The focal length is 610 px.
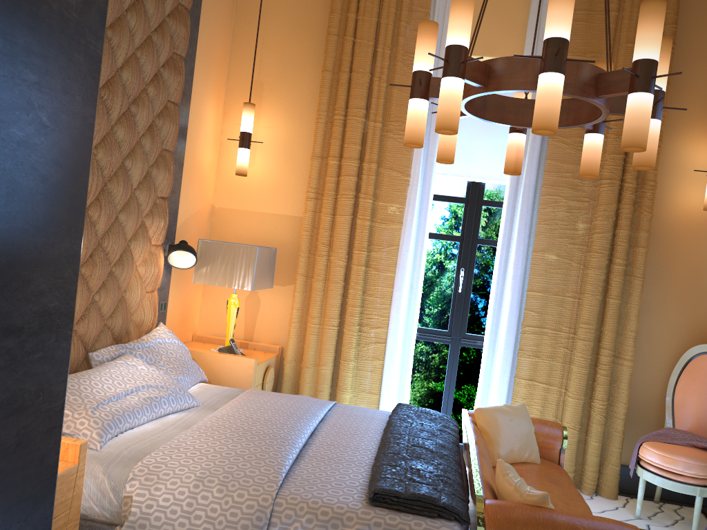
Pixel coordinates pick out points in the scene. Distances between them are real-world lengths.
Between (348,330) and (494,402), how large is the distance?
3.79 ft

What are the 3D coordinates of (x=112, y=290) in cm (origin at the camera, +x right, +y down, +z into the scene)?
(-130, 7, 329)

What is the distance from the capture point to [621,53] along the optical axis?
13.6 ft

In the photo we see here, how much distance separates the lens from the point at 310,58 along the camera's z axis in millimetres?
4644

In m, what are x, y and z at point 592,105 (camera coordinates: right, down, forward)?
(1.04, -0.75, 2.65)

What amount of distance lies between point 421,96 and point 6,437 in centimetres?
217

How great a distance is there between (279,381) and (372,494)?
2.56m

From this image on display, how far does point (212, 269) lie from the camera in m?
4.06

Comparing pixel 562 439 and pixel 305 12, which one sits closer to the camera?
pixel 562 439

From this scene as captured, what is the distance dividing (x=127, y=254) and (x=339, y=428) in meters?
1.52

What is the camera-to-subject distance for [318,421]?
319 cm

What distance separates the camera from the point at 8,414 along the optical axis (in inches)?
33.8

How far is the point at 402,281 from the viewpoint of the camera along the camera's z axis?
4412mm

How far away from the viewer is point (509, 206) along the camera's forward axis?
436 cm

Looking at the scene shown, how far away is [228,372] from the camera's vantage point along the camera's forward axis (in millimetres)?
4054

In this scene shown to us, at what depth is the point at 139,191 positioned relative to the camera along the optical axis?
3479mm

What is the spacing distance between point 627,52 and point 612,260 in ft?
4.60

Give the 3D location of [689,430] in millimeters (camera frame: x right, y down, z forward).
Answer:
(2227, 1011, 4058)

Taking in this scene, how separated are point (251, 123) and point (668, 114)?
297 centimetres

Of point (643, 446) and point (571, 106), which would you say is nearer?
point (571, 106)

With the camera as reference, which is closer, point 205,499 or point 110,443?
point 205,499

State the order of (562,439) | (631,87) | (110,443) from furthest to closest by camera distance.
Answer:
(562,439) > (110,443) > (631,87)

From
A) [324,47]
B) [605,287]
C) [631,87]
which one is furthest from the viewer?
[324,47]
